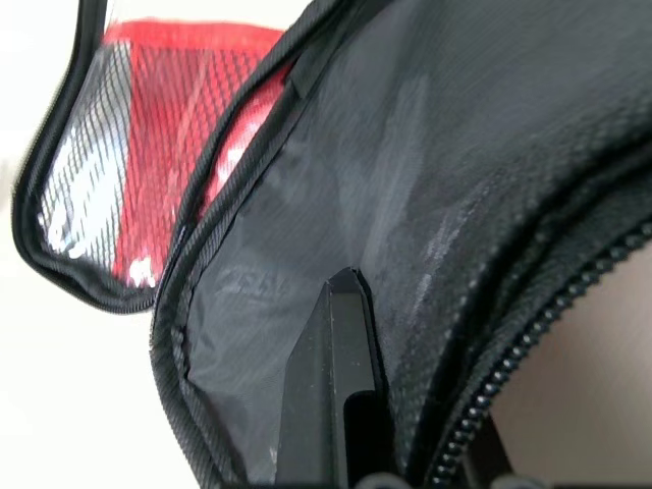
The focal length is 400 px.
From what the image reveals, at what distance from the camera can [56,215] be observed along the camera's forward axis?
0.550 ft

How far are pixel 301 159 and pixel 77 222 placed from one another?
0.336 feet

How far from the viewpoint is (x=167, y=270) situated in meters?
0.143

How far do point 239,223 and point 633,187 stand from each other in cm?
10.8

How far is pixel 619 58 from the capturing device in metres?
0.072

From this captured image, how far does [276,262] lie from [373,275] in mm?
43

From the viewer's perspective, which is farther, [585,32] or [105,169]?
[105,169]

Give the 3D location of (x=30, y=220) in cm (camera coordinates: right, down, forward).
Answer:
(-12.5, -1.0, 17.1)

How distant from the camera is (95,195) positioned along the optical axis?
0.164m

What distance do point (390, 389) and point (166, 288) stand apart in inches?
3.94

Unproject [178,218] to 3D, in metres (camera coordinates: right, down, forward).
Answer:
(-0.052, -0.009, 0.146)

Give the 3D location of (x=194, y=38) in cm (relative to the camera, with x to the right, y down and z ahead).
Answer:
(-5.2, -8.4, 16.3)

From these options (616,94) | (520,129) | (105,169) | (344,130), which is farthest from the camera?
(105,169)

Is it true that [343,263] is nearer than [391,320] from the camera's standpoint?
No

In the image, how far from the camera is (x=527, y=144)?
0.252 feet

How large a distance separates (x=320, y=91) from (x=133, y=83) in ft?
0.263

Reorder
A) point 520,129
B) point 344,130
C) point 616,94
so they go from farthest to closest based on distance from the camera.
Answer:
point 344,130 → point 520,129 → point 616,94

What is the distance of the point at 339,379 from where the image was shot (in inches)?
2.47

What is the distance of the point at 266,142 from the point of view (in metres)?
0.136

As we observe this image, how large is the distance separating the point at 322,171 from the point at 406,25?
0.150ft

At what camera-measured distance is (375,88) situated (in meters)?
0.113

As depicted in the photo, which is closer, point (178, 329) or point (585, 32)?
point (585, 32)

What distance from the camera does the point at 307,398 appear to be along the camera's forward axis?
0.062 metres
